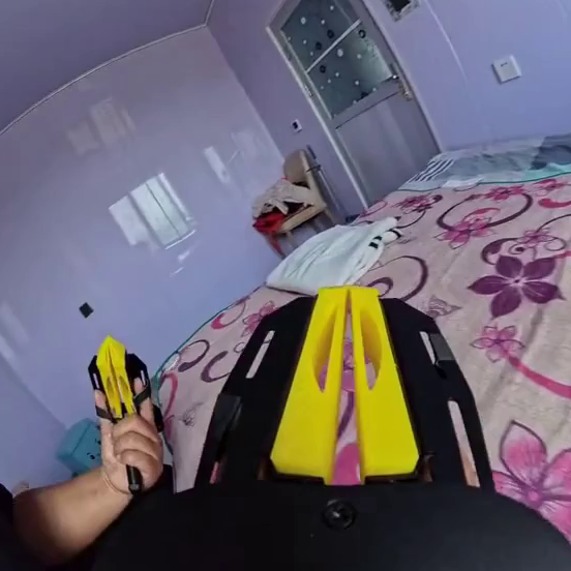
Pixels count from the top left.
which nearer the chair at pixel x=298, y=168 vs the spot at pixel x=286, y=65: spot at pixel x=286, y=65
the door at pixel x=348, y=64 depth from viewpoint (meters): 1.63
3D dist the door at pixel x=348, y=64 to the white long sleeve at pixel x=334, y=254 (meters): 1.62
